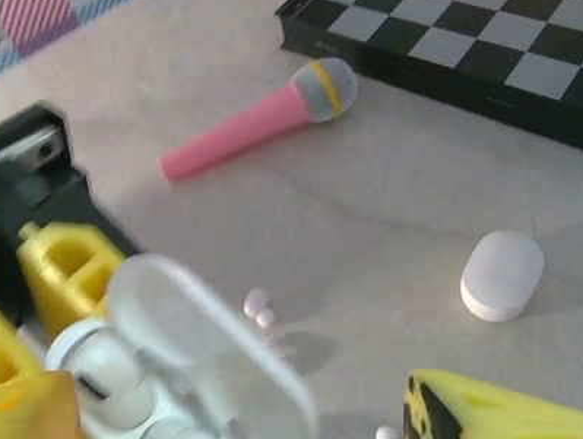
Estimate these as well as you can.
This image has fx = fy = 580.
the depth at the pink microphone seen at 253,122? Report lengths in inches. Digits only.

18.6

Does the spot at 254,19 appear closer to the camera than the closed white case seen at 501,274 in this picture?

No.

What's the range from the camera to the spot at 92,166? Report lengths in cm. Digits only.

50.9

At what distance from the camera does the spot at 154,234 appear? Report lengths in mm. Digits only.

455

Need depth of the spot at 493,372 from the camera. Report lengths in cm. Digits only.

36.2

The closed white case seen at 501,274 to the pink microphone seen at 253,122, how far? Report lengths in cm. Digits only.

22.1

